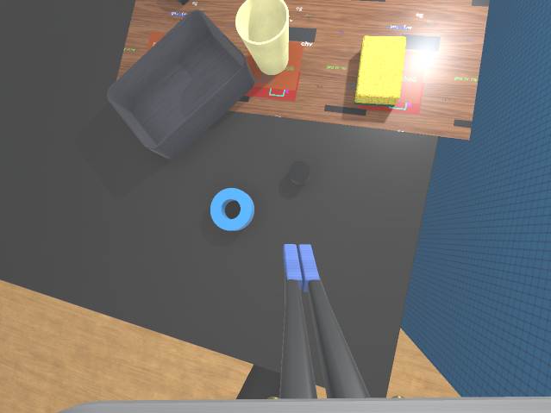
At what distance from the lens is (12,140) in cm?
54.1

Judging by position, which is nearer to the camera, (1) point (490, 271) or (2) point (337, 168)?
(2) point (337, 168)

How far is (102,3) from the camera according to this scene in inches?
21.28

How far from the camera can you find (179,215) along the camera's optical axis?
471 millimetres

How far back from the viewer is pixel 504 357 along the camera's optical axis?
0.428 metres

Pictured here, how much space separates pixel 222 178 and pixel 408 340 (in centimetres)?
105.6

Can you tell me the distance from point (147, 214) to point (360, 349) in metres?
0.404

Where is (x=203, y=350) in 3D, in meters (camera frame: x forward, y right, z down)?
(1.226, -0.318, 0.633)

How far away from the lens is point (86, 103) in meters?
0.523

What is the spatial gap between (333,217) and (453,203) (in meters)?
0.462

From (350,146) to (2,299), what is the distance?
6.156 ft

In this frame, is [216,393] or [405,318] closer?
[405,318]

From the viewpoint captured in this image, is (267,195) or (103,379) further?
(103,379)

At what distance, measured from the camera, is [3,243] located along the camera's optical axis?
52.0 centimetres

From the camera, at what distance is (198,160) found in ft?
1.561

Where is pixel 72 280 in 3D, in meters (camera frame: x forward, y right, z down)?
(0.490, -0.358, 0.130)

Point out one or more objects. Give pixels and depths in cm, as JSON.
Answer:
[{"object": "sponge", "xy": [380, 71], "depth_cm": 41.1}, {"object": "bin", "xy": [181, 85], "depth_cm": 49.2}, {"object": "cup", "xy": [264, 28], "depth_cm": 43.6}]

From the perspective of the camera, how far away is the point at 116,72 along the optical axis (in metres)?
0.519
